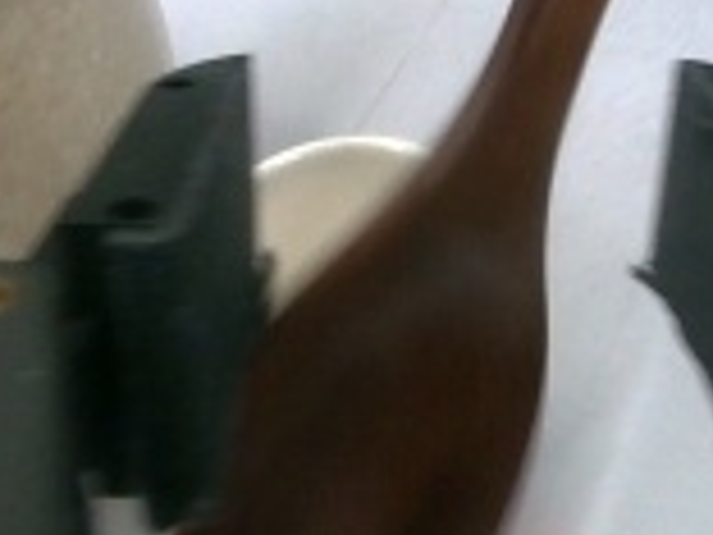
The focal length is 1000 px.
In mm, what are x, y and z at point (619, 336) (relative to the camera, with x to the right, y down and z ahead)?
(65, 17, 245)

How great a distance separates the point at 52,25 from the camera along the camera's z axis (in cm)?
18.6

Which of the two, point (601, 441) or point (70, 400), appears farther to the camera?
point (601, 441)

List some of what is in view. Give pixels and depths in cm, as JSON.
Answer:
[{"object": "spoon bowl", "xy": [386, 459], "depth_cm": 12.1}]

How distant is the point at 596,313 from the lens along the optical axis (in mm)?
249

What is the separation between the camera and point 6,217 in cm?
19.5

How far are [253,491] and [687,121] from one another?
0.064 meters

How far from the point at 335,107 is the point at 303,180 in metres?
0.103

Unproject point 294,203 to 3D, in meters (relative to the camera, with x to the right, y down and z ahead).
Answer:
(-0.012, -0.013, 0.204)

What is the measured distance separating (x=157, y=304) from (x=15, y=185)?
0.396ft

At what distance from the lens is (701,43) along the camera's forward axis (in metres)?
0.297

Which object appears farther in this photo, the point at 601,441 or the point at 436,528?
the point at 601,441

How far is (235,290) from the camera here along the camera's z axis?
10.1cm

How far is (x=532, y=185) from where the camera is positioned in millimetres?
121

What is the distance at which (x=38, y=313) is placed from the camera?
0.079 meters

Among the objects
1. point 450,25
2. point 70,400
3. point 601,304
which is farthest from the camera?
point 450,25

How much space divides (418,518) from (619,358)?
0.129 metres

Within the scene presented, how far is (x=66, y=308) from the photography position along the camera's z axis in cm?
8.4
